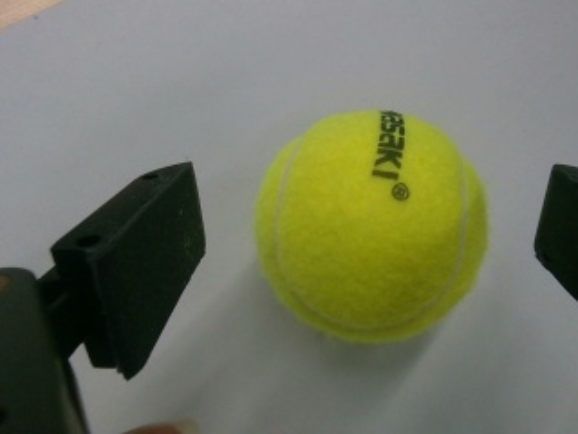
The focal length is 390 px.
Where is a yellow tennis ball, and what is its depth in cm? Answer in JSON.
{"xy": [372, 225], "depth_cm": 8.6}
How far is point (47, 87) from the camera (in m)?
0.159
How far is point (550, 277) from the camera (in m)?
0.154
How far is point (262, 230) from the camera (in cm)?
10.3
